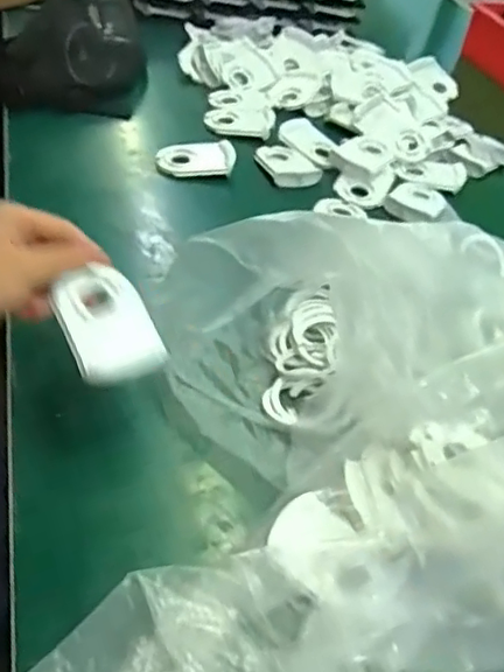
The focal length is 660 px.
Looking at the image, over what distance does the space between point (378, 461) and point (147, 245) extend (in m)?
0.312

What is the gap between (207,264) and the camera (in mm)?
528

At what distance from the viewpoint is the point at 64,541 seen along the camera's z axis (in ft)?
1.401

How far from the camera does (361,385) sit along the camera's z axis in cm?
47.4

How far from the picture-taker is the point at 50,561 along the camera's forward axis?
423mm

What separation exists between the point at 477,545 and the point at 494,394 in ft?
0.443

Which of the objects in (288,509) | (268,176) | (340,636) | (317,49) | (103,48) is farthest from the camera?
(317,49)

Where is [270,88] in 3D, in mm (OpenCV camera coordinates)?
(25, -342, 932)

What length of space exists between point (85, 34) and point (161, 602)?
741mm

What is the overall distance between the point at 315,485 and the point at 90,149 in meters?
0.507

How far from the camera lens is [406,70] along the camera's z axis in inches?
40.59

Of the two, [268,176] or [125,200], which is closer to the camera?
[125,200]

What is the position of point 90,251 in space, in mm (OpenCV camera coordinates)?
(-113, -59, 466)

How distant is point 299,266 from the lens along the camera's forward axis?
51.5 cm

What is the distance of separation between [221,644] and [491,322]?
1.105 ft

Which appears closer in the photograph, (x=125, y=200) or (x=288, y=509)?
(x=288, y=509)

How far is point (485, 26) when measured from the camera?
116.0 centimetres

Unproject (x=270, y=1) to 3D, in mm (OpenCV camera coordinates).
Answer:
(30, -551, 1119)

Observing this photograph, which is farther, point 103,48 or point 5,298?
point 103,48

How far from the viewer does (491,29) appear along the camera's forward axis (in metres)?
1.153

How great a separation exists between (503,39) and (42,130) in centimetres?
80.1

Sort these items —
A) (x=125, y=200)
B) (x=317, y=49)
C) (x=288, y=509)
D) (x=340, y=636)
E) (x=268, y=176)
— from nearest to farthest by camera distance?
(x=340, y=636) → (x=288, y=509) → (x=125, y=200) → (x=268, y=176) → (x=317, y=49)

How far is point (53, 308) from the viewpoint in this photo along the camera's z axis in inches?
17.35
